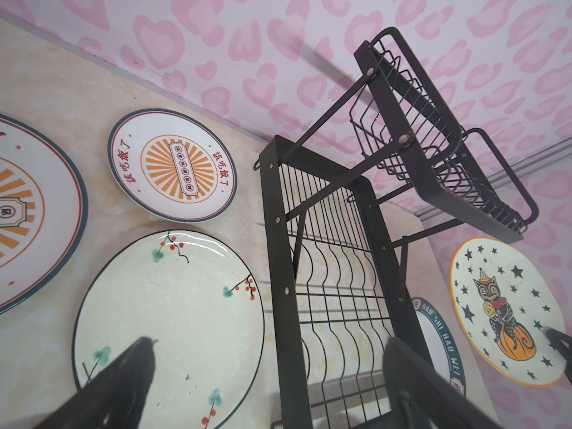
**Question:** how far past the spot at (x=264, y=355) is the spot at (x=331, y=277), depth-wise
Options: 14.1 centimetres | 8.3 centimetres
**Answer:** 14.1 centimetres

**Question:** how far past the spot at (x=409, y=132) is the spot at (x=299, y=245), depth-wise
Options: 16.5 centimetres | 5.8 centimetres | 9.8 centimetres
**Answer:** 9.8 centimetres

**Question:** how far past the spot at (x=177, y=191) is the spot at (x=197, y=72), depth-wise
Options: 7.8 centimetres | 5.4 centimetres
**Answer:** 7.8 centimetres

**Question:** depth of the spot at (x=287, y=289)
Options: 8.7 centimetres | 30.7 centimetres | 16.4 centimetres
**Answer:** 30.7 centimetres

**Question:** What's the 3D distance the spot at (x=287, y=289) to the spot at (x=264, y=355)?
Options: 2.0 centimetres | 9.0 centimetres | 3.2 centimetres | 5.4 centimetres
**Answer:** 9.0 centimetres

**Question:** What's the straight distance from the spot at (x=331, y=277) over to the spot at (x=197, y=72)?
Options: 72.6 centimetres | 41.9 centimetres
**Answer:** 41.9 centimetres

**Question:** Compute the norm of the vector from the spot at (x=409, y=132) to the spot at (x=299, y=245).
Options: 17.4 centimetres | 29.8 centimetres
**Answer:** 17.4 centimetres

